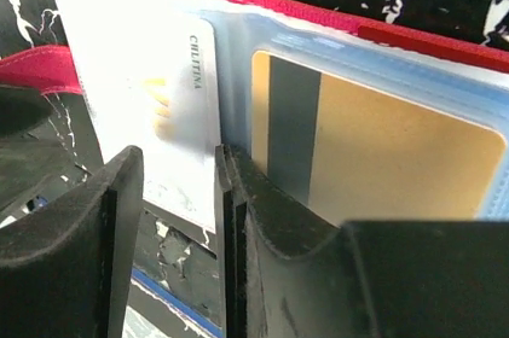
**Closer to the jaws, the light silvery-white credit card seen at (143,95) or is it the orange-gold card seen at (397,155)? Answer in a sentence.**
Between the light silvery-white credit card seen at (143,95) and the orange-gold card seen at (397,155), my fingertips are closest to the light silvery-white credit card.

